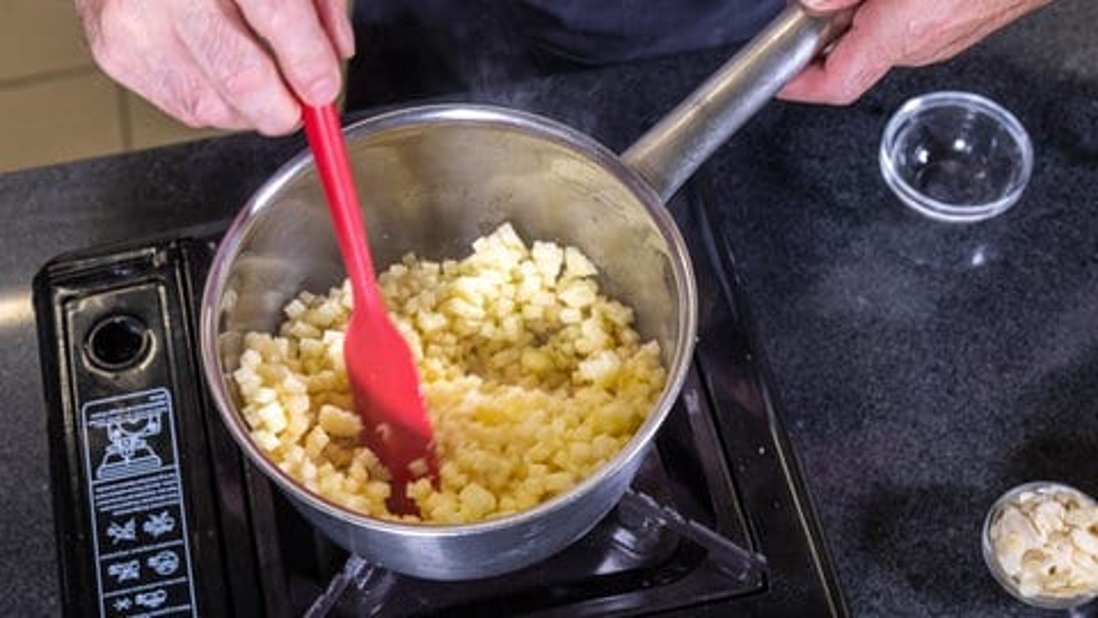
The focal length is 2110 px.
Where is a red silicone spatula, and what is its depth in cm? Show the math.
Position in the image: (371, 326)
Edge pixels: (321, 106), (412, 509)
Span in pixels = sqrt((412 - 321)**2 + (509 - 106)**2) = 413 px
True span ~ 17.2 cm
Depth = focal length * true span / span in pixels = 2110 * 17.2 / 413 = 87.9 cm
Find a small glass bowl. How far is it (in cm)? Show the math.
Position in the image: (957, 156)
Edge pixels: (881, 143), (1030, 170)
Span in pixels = sqrt((1030 - 881)**2 + (170 - 143)**2) = 151 px
True span ~ 7.2 cm
Depth = focal length * true span / span in pixels = 2110 * 7.2 / 151 = 100.6 cm
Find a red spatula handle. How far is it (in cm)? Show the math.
Position in the image: (341, 200)
Edge pixels: (316, 106), (371, 310)
Span in pixels = sqrt((371 - 316)**2 + (310 - 106)**2) = 211 px
True span ~ 8.3 cm
Depth = focal length * true span / span in pixels = 2110 * 8.3 / 211 = 83.0 cm
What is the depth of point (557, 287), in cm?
94.2
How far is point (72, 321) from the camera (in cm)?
92.2
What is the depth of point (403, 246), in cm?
96.0
